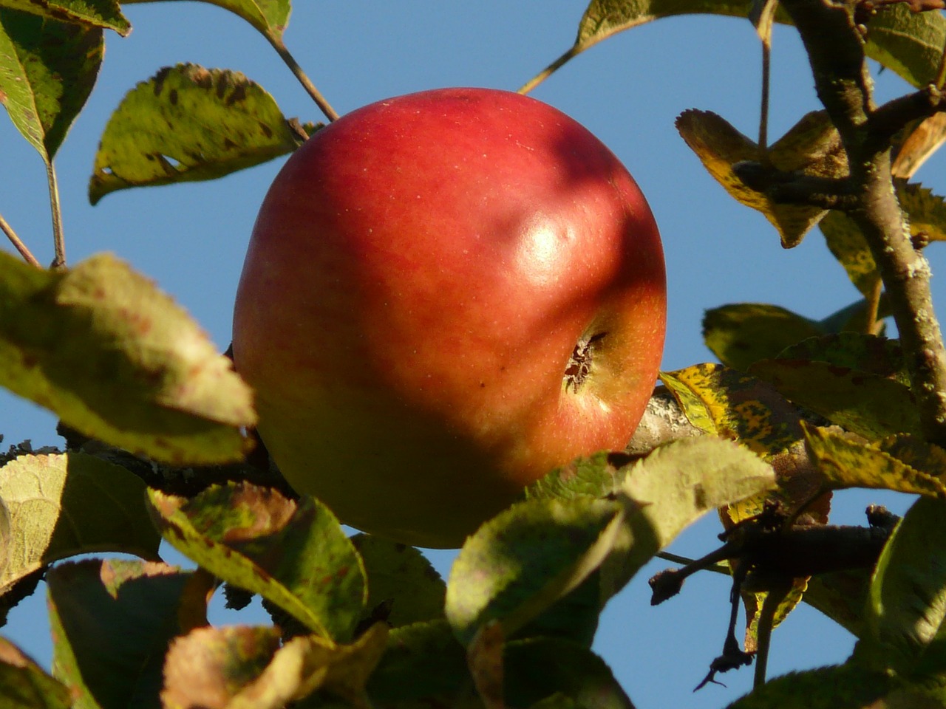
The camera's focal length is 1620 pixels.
depth margin the fruit on tree near (x=448, y=308) over the green leaf near (x=270, y=550) - 4.1 centimetres.
depth margin point (x=167, y=113) over point (x=633, y=328) - 4.7 centimetres.
depth margin point (x=353, y=131) over point (x=649, y=483) - 5.8 centimetres.
viewer distance to the leaf stem near (x=56, y=216) - 33.8 centimetres.
3D distance between the fruit on tree near (x=448, y=308) and the leaf stem near (x=56, y=216) - 10.7 centimetres.
point-to-point distance point (x=649, y=483)–the green leaf near (x=270, y=550) - 5.5 centimetres.
